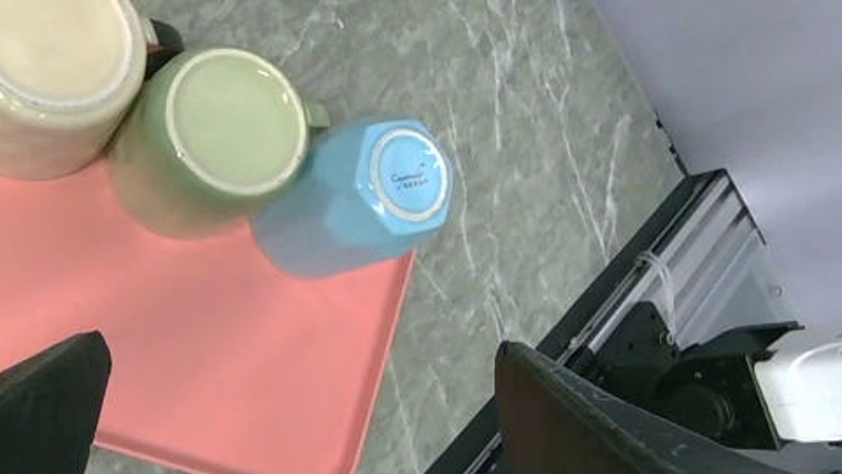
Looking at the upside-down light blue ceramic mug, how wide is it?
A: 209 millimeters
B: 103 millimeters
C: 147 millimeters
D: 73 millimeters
D: 73 millimeters
